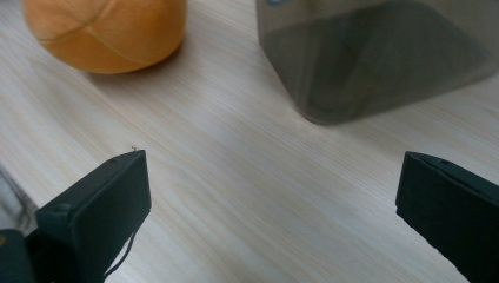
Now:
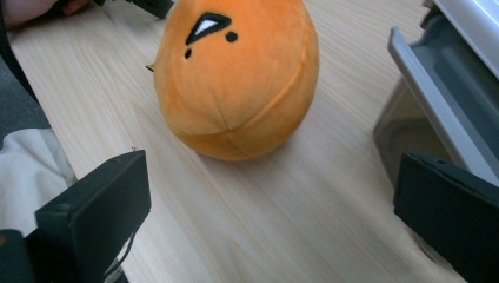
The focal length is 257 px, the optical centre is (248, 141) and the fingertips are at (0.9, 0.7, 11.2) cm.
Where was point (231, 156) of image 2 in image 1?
[111, 64]
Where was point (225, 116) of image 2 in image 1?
[75, 6]
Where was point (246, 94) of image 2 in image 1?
out of view
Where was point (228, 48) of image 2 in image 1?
out of view
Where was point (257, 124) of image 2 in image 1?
[112, 14]
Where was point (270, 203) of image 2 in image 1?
[174, 115]
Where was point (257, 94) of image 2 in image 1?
out of view
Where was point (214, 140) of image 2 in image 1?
[79, 39]
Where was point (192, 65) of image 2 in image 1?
out of view
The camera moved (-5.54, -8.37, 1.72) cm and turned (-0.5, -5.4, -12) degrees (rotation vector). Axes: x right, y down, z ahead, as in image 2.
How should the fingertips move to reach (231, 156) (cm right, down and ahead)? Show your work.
Same point in image 1: (111, 64)
Lens distortion: small
Without the rotation = (111, 64) rotated by (0.5, 5.4, 12) degrees = (158, 41)
Disparity in y = 41 - 156 = -115 px
Pixels from centre = 41 - 141 = -100 px
Depth = (focal length * move down - pixels from centre * move ahead) / disparity = (257 * (-8.37) - (-100) * 1.72) / (-115) = (-2151.09 - (-172)) / (-115) = -1979.09 / (-115) = 17.2 cm
Right of the camera = (x - centre x) * depth / focal length = (231 - 248) * 17.2 / 257 = -1.1 cm
Down from the camera = (y - centre y) * depth / focal length = (156 - 141) * 17.2 / 257 = 1.0 cm
Offset = (right, down, depth) - fingertips = (-1.1, 1.0, 17.2) - (0.9, 0.7, 11.2) = (-2.0, 0.3, 6.0) cm
Between the fingers? no
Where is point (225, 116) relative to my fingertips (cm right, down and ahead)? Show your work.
Same point in image 1: (75, 6)
Lens distortion: small
Without the rotation = (75, 6) rotated by (0.5, 5.4, 12) degrees = (137, -19)
Disparity in y = -19 - 116 = -135 px
Pixels from centre = -19 - 141 = -160 px
Depth = (focal length * move down - pixels from centre * move ahead) / disparity = (257 * (-8.37) - (-160) * 1.72) / (-135) = (-2151.09 - (-275.2)) / (-135) = -1875.89 / (-135) = 13.9 cm
Right of the camera = (x - centre x) * depth / focal length = (225 - 248) * 13.9 / 257 = -1.2 cm
Down from the camera = (y - centre y) * depth / focal length = (116 - 141) * 13.9 / 257 = -1.4 cm
Offset = (right, down, depth) - fingertips = (-1.2, -1.4, 13.9) - (0.9, 0.7, 11.2) = (-2.1, -2.1, 2.7) cm
Between the fingers? no
